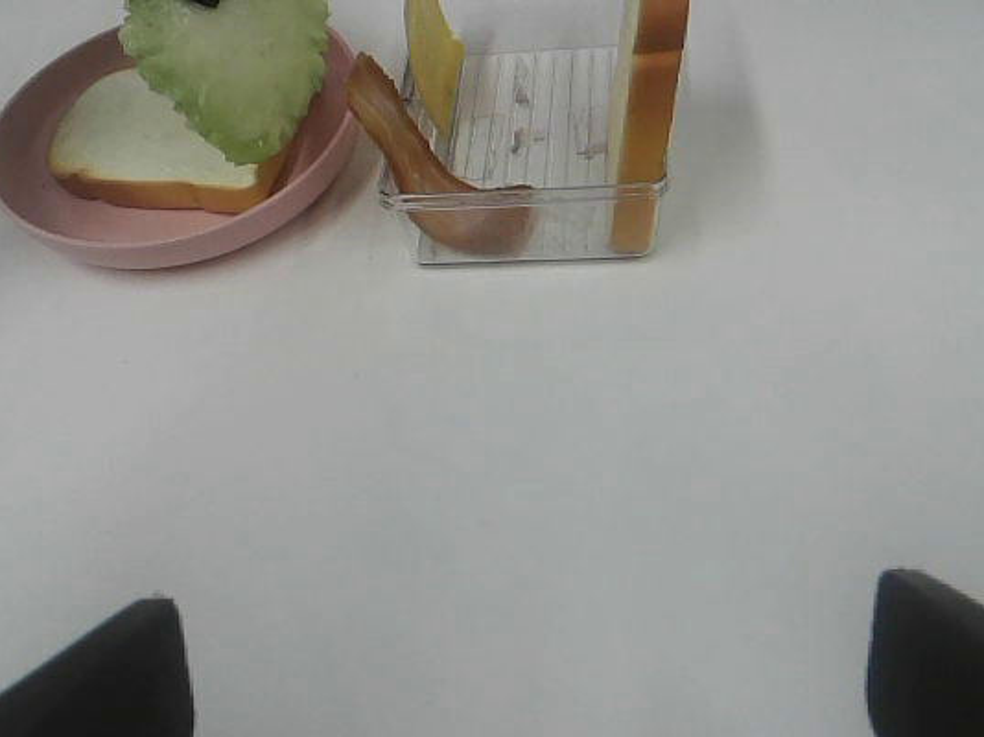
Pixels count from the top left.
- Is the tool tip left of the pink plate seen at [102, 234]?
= No
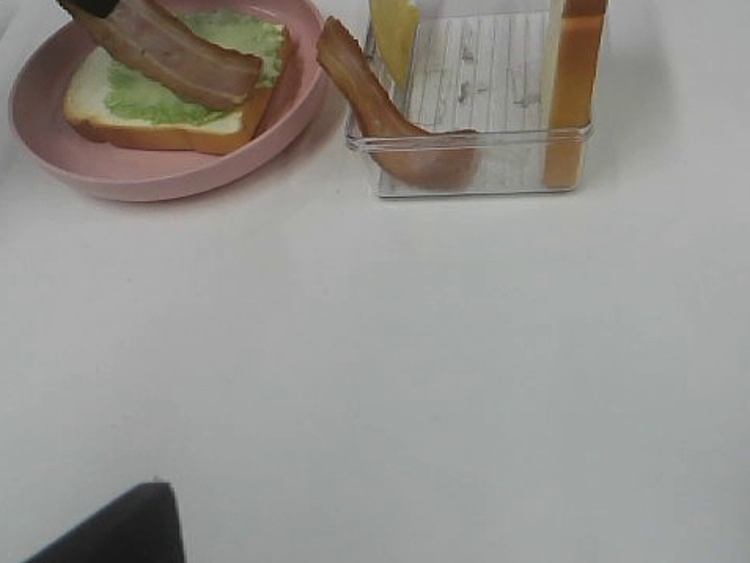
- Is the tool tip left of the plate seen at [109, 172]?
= No
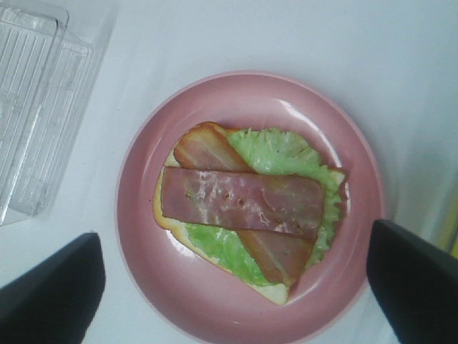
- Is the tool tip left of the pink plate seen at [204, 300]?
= No
